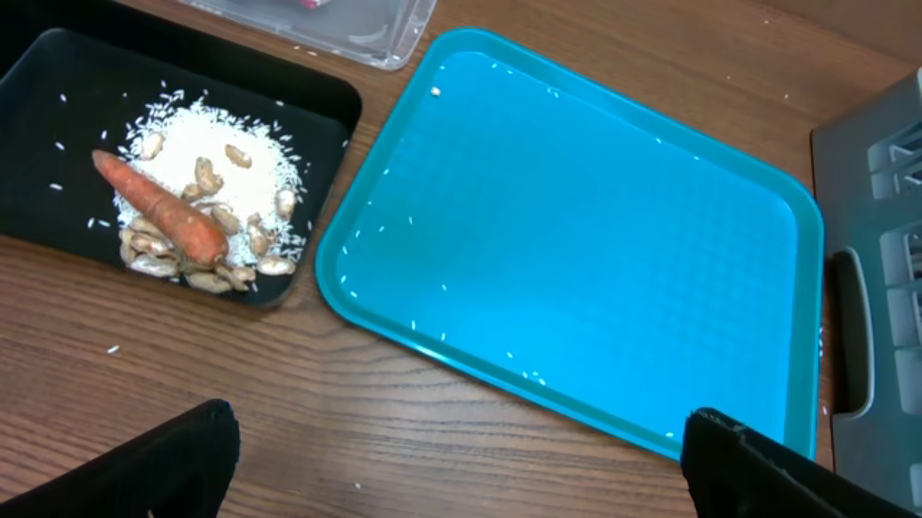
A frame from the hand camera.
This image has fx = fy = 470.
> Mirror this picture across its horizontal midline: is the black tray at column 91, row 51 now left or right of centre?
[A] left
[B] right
[A]
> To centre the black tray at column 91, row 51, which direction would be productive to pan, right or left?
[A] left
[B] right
[A]
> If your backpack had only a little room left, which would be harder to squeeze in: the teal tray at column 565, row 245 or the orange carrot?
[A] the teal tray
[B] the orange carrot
[A]
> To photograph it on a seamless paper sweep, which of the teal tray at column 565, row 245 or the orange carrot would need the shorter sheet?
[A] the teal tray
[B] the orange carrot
[B]
